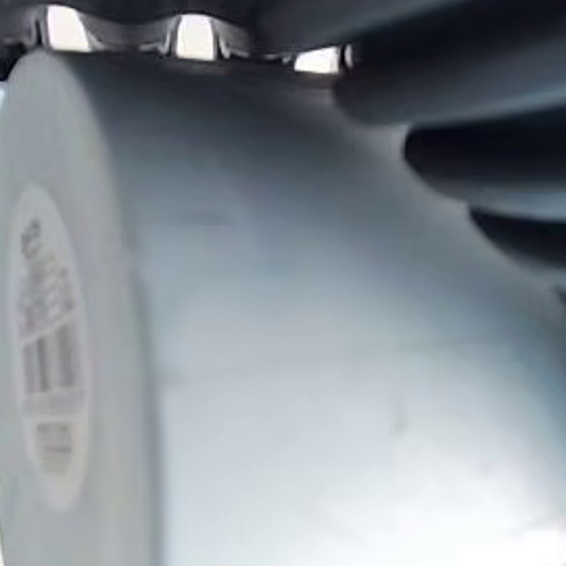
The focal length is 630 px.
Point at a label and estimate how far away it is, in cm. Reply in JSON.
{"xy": [53, 364], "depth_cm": 8.4}
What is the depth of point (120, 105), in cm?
7.2
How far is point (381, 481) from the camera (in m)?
0.065
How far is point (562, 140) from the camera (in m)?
0.059
